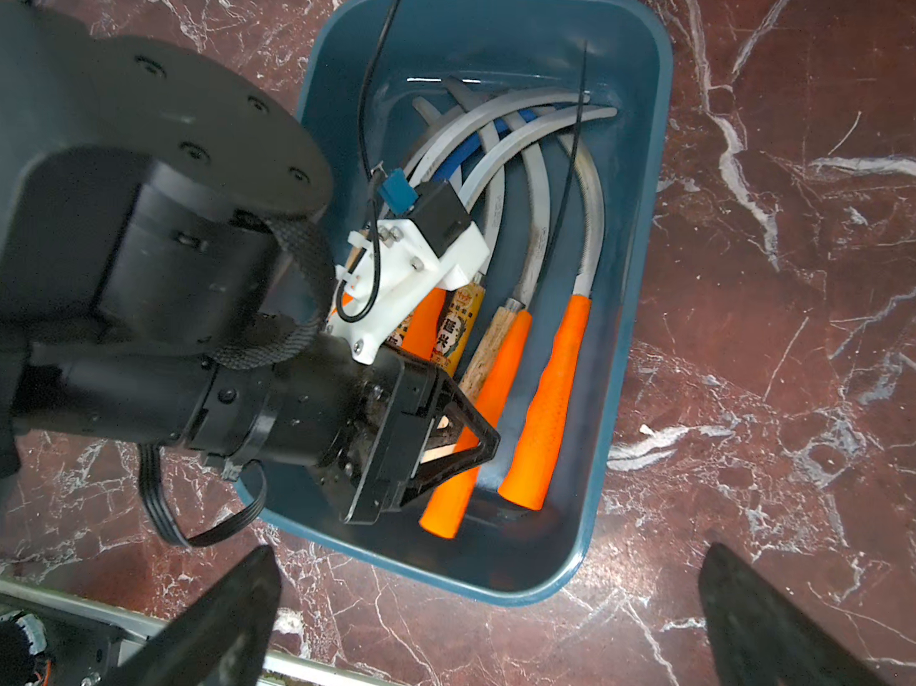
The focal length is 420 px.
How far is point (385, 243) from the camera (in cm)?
19.9
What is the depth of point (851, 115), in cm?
29.3
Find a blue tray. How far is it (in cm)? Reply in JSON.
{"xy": [503, 37], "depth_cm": 31.1}
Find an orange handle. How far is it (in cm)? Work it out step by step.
Pixel: (527, 481)
Edges: (518, 504), (590, 303)
Span in the image = √((590 − 518)² + (504 − 303)²) = 214 px
True span ≈ 14.3 cm
Depth = focal length × true span / span in the image = 420 × 14.3 / 214 = 28.1 cm
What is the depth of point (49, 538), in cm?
40.2
